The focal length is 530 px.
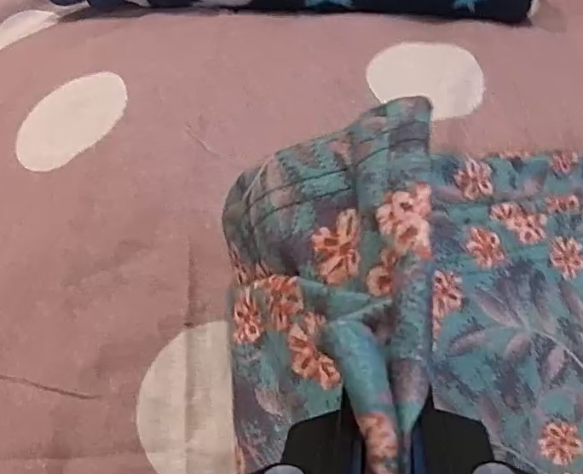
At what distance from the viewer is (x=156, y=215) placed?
226mm

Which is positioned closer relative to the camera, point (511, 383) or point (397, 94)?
point (511, 383)

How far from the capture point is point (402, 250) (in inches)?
4.51

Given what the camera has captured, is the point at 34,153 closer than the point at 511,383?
No

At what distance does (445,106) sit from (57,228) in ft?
0.658

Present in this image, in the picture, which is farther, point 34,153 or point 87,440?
point 34,153

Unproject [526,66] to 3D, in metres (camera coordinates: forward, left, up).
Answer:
(0.269, -0.132, 0.101)

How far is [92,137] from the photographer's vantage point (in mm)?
261

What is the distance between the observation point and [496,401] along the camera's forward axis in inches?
7.08

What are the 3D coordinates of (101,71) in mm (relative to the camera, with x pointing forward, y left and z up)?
(291, 118, 98)

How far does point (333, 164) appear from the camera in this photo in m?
0.138

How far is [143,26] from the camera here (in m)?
0.335

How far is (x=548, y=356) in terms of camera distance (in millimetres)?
188

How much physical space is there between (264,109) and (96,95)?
0.341 ft

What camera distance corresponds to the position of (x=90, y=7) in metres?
0.389

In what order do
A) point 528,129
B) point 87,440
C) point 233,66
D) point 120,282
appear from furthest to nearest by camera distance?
point 233,66
point 528,129
point 120,282
point 87,440

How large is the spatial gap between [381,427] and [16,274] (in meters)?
0.199

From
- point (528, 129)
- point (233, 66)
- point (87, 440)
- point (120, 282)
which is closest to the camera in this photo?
point (87, 440)

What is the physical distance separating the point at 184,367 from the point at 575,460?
0.152m

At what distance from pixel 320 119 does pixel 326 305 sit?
0.485 feet

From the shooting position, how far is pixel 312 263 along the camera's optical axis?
0.415ft

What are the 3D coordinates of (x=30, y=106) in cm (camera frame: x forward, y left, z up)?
(28.2, 16.1, 7.7)

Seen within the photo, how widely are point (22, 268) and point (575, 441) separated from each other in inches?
9.79
